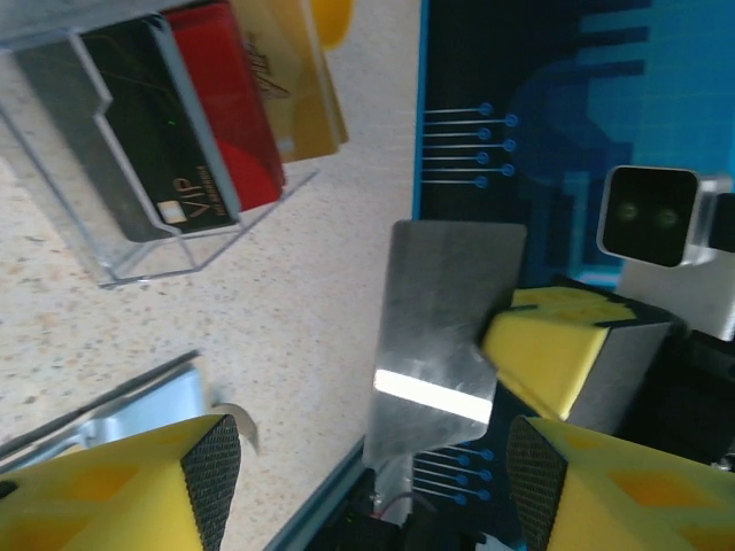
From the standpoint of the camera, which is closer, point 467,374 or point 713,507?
point 713,507

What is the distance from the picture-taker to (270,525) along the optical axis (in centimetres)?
36.8

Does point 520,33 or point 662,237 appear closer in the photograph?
point 662,237

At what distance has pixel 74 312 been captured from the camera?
198mm

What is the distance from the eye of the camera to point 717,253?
182mm

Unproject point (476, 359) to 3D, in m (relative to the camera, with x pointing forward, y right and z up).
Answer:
(0.162, 0.039, -0.031)

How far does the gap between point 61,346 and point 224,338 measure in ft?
0.362

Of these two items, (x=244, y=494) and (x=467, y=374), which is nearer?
(x=467, y=374)

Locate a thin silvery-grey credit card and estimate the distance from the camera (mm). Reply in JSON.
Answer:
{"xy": [443, 333], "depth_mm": 152}

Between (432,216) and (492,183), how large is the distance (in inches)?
4.20

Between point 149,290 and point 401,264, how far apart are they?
161 mm

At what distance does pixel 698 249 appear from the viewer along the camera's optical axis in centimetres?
17.9

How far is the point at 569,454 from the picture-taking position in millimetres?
71

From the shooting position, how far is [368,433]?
15.3 centimetres

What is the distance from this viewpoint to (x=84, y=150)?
7.65 inches

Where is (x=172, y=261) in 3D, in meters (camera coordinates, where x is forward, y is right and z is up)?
(0.250, -0.109, 0.008)

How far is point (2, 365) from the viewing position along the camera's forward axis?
17.3 centimetres

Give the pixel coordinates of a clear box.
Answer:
(149, 260)

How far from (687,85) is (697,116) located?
0.143 ft
